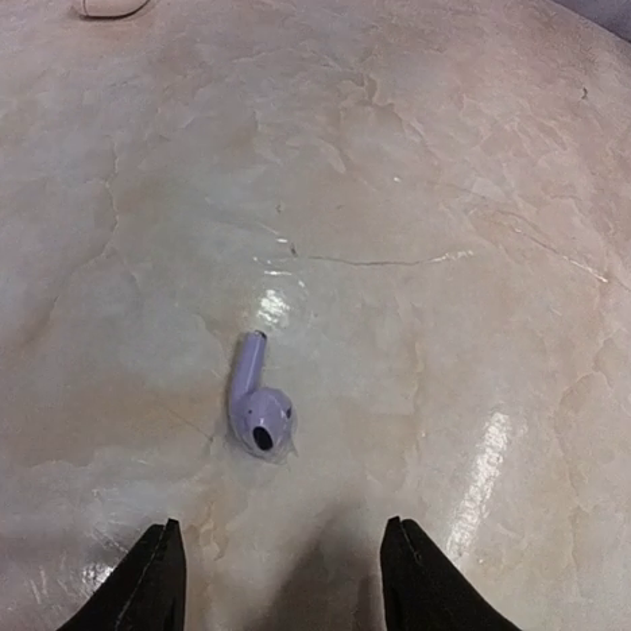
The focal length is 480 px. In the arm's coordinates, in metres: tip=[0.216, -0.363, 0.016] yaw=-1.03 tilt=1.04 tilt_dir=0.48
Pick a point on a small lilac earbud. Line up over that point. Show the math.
Small lilac earbud: pixel (262, 411)
Where the gripper would land: (278, 547)
Offset right in the image: about -0.004 m
Offset up in the image: about 0.030 m
Image right, in the arm's axes = (cos(yaw), sin(yaw)) = (cos(-1.03), sin(-1.03)) = (0.515, -0.857)
Image up, in the arm's axes = (-sin(yaw), cos(yaw)) = (0.857, 0.515)
Move = offset right * image right + offset up * image up = -0.004 * (0.515, -0.857) + 0.030 * (0.857, 0.515) = (0.024, 0.019) m
Goal = tip + move = (0.216, -0.363) + (0.024, 0.019) = (0.240, -0.344) m
Length of the move = sqrt(0.024^2 + 0.019^2) = 0.031 m
Lined up already (within 0.02 m)? 0.031 >= 0.02, so no
